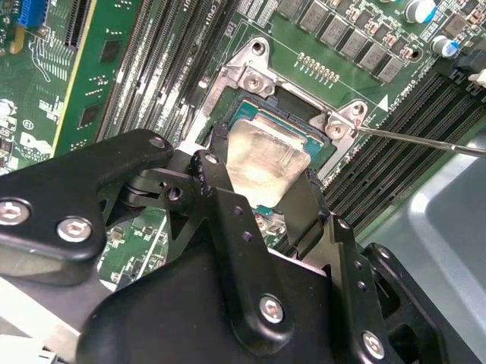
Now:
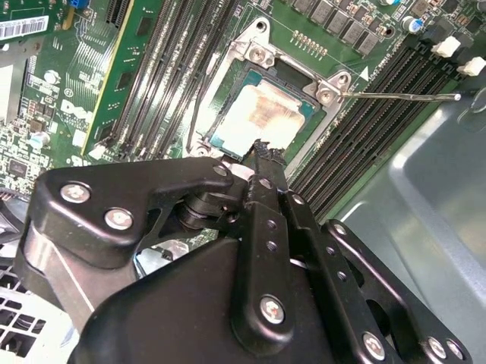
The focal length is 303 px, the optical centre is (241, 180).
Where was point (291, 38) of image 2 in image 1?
[296, 61]
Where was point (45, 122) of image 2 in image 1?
[3, 157]
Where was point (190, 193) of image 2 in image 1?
on the gripper
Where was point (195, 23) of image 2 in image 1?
[177, 43]
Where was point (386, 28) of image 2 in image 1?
[412, 50]
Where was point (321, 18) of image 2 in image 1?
[333, 39]
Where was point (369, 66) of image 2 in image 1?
[389, 94]
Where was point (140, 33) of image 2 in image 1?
[105, 60]
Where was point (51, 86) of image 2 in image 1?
[6, 117]
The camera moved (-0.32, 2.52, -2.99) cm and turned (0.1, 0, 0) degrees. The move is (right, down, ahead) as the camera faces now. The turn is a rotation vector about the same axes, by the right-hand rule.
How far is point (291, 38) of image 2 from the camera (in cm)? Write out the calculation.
Match in image 1: (296, 61)
Lens distortion: small
With the camera's turn undone = (296, 61) rotated by (-0.1, 0, 0) degrees = (296, 62)
Shift in y = 62 - 38 = 24 px
Pixels from centre = 62 - 180 = -118 px
Depth = (focal length * move down - pixels from centre * move ahead) / shift = (303 * 2.52 - (-118) * (-2.99)) / 24 = (763.56 - 352.82) / 24 = 410.74 / 24 = 17.1 cm
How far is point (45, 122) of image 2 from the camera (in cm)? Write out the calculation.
Match in image 1: (3, 157)
Lens distortion: small
With the camera's turn undone = (3, 157) rotated by (-0.1, 0, 0) degrees = (3, 158)
Shift in x = 3 - 45 = -42 px
Pixels from centre = 3 - 241 = -238 px
Depth = (focal length * move right - pixels from centre * move ahead) / shift = (303 * (-0.32) - (-238) * (-2.99)) / (-42) = (-96.96 - 711.62) / (-42) = -808.58 / (-42) = 19.3 cm
